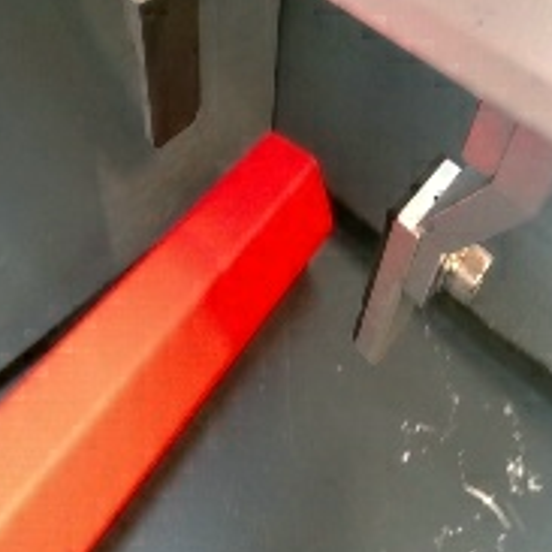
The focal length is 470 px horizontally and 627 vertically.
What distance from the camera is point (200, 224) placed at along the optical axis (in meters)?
0.151

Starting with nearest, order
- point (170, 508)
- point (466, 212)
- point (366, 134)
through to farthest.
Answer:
point (466, 212)
point (170, 508)
point (366, 134)

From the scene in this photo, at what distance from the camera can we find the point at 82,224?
0.547 ft

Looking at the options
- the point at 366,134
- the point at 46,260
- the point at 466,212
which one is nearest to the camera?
the point at 466,212

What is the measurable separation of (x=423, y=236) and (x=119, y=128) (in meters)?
0.120

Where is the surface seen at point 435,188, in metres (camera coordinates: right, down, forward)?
(0.035, -0.015, 0.110)

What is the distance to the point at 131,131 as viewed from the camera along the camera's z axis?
17.8cm

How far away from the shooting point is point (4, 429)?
108 millimetres

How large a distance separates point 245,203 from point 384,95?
0.252 ft

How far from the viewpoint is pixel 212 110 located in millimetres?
200

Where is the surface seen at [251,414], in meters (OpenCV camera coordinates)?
(-0.008, 0.035, 0.157)

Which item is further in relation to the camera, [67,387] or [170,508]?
[170,508]

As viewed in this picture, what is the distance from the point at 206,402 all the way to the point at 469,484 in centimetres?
8.6

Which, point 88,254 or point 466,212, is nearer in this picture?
point 466,212

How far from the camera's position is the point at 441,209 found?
0.104m

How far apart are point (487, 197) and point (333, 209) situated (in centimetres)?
11.6

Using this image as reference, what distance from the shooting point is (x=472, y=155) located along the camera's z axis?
97mm

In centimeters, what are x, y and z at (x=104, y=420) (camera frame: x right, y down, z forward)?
(-4.3, 2.7, 11.4)

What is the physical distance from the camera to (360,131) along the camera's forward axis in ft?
0.659

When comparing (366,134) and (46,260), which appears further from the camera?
(366,134)

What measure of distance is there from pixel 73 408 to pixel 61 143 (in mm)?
82

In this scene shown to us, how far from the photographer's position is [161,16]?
122 millimetres
